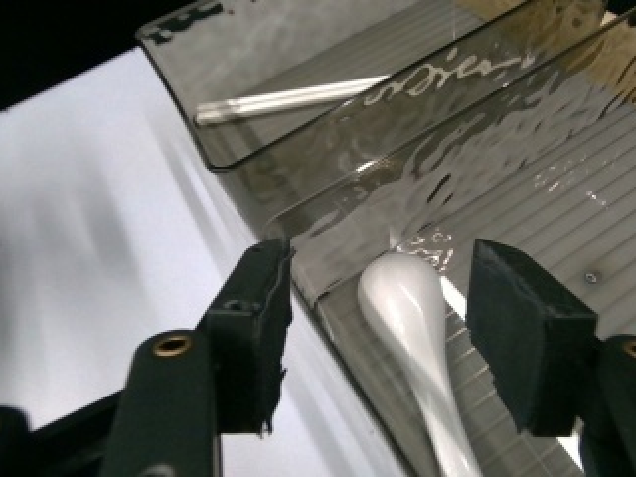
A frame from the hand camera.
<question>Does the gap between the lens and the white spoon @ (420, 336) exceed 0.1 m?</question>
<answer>Yes.</answer>
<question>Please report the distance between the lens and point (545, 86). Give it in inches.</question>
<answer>8.2 in.</answer>
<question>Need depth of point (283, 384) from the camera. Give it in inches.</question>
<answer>8.6 in.</answer>
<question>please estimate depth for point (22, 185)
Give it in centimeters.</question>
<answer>34.9 cm.</answer>
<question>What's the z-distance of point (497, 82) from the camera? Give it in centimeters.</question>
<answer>24.2 cm.</answer>
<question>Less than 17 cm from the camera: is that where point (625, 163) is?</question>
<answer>No.</answer>
